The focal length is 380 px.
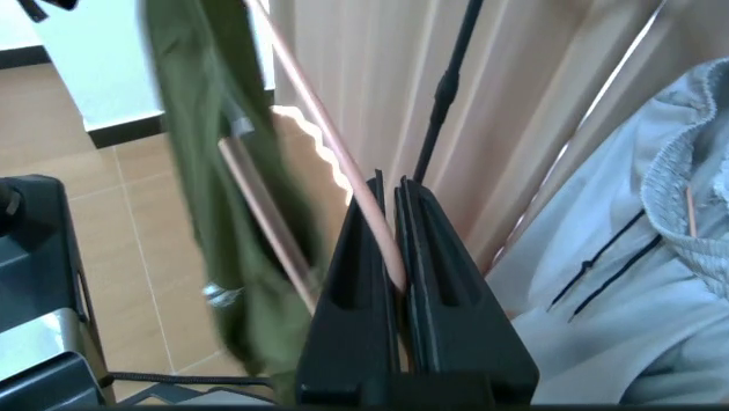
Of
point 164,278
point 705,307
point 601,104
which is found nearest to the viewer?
point 705,307

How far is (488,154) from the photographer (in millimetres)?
790

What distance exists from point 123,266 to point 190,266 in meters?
0.211

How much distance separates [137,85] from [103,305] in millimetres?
868

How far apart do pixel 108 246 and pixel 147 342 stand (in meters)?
0.397

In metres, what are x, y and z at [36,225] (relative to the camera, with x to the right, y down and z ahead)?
(-0.365, 0.022, 0.411)

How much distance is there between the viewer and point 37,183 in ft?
1.467

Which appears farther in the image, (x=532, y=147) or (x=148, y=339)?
(x=148, y=339)

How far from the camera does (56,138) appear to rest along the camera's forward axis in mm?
1536

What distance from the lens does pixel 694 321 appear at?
255 mm

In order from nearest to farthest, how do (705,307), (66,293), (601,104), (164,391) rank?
(705,307), (66,293), (601,104), (164,391)

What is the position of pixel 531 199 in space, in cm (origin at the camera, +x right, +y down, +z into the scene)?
(31.4, -1.1, 69.7)

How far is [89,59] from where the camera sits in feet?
4.354

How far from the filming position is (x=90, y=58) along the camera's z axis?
132.6cm

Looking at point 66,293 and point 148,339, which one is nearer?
point 66,293

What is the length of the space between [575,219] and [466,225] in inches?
15.20

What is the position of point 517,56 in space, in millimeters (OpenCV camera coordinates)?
(259, -252, 626)

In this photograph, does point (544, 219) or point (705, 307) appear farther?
point (544, 219)

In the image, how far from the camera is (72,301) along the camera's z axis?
364 millimetres

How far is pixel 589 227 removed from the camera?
0.557 m

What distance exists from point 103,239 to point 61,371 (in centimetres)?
110.3

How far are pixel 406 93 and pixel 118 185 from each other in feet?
3.719

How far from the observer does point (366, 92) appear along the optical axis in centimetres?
104.1
